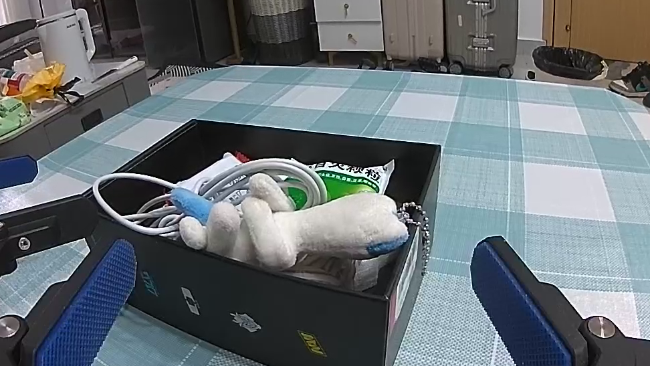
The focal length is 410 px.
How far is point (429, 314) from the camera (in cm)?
19.7
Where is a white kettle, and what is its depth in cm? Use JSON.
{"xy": [67, 38], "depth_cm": 103.2}
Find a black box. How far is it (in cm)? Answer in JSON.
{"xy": [338, 337], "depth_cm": 14.3}
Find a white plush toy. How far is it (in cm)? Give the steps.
Location: (271, 231)
Edge pixels: (209, 211), (402, 245)
Size in pixels = √((402 - 209)² + (245 - 211)²) = 196 px
Physical size ≈ 7.5 cm
Depth = focal length · physical size / size in pixels = 410 · 7.5 / 196 = 15.7 cm
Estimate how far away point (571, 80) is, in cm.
96.4
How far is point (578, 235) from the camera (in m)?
0.23
